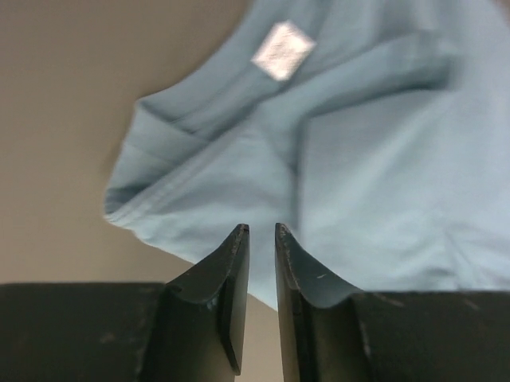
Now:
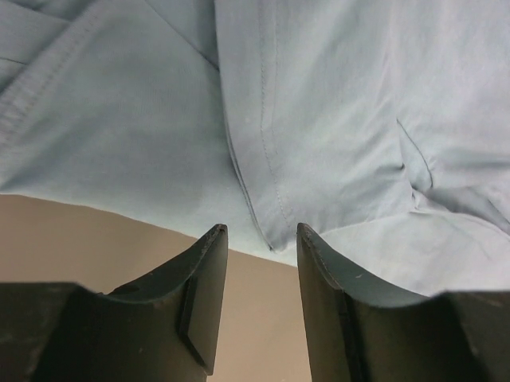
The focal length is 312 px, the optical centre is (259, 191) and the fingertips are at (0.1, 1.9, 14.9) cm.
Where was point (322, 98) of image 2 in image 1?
[378, 206]
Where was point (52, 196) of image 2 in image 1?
[180, 254]
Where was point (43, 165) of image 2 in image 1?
[176, 230]
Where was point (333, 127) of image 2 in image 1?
[386, 230]
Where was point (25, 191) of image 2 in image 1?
[163, 246]
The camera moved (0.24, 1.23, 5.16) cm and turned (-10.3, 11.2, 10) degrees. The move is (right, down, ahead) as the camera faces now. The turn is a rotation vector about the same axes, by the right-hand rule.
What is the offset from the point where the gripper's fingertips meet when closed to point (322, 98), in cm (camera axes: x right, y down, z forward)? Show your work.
Same point in image 1: (378, 206)
Lens distortion: small
With the camera's turn undone = (378, 206) rotated by (10.3, -11.2, -10) degrees = (309, 135)
Disparity in y = 135 - 98 = 37 px
Pixels from centre = 135 - 191 = -56 px
Depth = (focal length * move down - pixels from centre * move ahead) / disparity = (312 * 1.23 - (-56) * 5.16) / 37 = (383.76 - (-288.96)) / 37 = 672.72 / 37 = 18.2 cm
Right of the camera = (x - centre x) * depth / focal length = (322 - 259) * 18.2 / 312 = 3.7 cm
Down from the camera = (y - centre y) * depth / focal length = (98 - 191) * 18.2 / 312 = -5.4 cm
Offset = (right, down, depth) - fingertips = (3.7, -5.4, 18.2) - (0.1, 1.9, 14.9) = (3.6, -7.3, 3.3) cm
Between the fingers? no
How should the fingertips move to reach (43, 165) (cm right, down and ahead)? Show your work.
Same point in image 1: (176, 230)
Lens distortion: small
With the camera's turn undone = (176, 230) rotated by (10.3, -11.2, -10) degrees = (111, 195)
Disparity in x = 111 - 43 = 68 px
Pixels from centre = 111 - 259 = -148 px
Depth = (focal length * move right - pixels from centre * move ahead) / disparity = (312 * 0.24 - (-148) * 5.16) / 68 = (74.88 - (-763.68)) / 68 = 838.56 / 68 = 12.3 cm
Right of the camera = (x - centre x) * depth / focal length = (43 - 259) * 12.3 / 312 = -8.5 cm
Down from the camera = (y - centre y) * depth / focal length = (165 - 191) * 12.3 / 312 = -1.0 cm
Offset = (right, down, depth) - fingertips = (-8.5, -1.0, 12.3) - (0.1, 1.9, 14.9) = (-8.6, -2.9, -2.6) cm
Between the fingers? no
